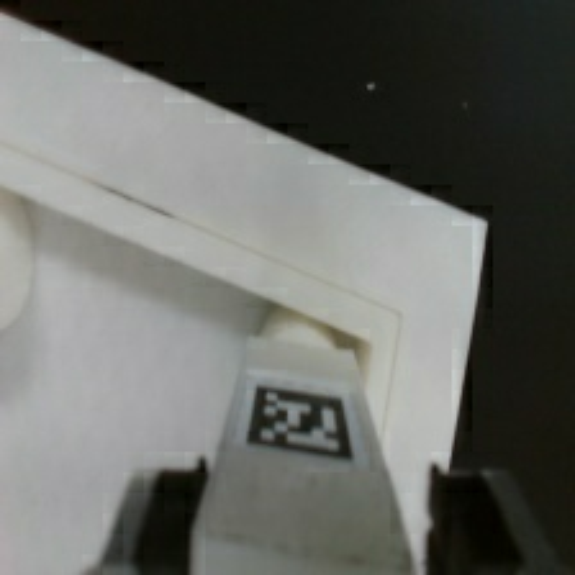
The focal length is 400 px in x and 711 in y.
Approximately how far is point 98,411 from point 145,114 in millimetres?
70

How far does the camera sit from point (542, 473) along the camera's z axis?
0.492 ft

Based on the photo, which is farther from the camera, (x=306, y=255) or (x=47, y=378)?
(x=47, y=378)

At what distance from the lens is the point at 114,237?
0.145 m

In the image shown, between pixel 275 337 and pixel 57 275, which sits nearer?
pixel 275 337

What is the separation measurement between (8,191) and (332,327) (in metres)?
0.112

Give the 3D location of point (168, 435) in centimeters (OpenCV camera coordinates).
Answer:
(-4.6, 3.2, 15.0)

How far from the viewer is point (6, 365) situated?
0.150 meters

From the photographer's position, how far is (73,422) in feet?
0.495

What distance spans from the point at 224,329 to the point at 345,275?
0.050 metres

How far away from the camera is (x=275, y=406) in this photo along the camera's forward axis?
8.0 cm

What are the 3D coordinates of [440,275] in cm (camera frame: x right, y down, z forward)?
(4.3, -0.1, 11.7)

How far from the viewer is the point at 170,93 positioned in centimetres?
11.5

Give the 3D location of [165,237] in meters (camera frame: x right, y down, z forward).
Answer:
(-0.037, -0.007, 0.118)

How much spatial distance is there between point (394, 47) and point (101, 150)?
0.313 ft

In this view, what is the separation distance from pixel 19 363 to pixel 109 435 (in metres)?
0.036

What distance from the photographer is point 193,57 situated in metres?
0.141

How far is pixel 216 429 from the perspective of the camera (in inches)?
5.89

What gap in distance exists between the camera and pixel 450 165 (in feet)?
0.465

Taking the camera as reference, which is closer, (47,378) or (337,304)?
(337,304)

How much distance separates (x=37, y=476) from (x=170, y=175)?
9.2 centimetres
